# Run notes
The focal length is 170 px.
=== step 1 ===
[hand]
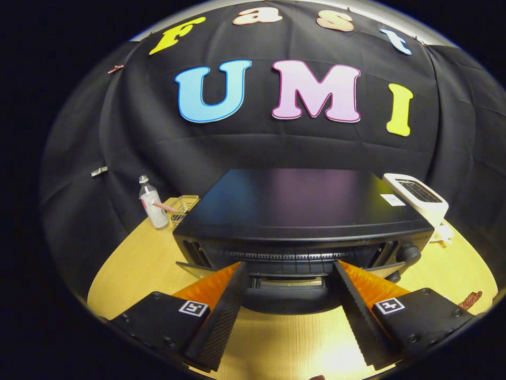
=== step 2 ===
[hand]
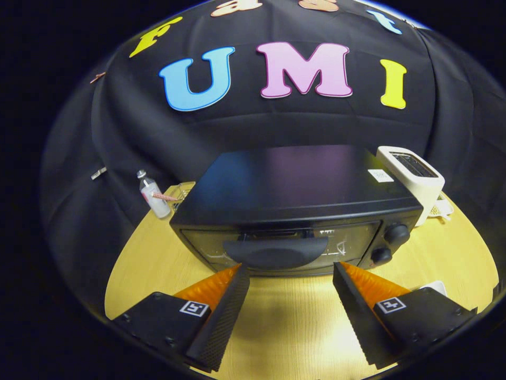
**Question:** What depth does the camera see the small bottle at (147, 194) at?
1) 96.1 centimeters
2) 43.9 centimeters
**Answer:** 2)

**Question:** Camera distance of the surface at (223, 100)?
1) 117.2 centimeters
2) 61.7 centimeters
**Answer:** 2)

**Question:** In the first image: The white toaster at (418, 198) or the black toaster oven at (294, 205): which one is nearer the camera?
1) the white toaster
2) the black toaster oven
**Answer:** 2)

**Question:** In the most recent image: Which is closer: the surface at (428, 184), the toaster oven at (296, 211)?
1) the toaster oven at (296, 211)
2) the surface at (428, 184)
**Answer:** 1)

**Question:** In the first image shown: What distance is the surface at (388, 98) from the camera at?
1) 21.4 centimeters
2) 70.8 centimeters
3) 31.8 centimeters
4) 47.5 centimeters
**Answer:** 4)

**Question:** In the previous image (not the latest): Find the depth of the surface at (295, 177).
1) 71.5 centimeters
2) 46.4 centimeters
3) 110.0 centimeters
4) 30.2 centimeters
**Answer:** 4)

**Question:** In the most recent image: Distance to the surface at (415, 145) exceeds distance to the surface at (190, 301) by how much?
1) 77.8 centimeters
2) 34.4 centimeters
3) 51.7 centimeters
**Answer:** 3)

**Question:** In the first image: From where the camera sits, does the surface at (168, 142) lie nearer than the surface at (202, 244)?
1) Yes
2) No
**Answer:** 2)

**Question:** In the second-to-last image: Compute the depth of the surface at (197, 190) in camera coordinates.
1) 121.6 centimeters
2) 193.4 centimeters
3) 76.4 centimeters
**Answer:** 3)

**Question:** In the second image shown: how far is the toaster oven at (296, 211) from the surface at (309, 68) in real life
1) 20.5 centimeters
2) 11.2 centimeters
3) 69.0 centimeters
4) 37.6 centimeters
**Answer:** 3)

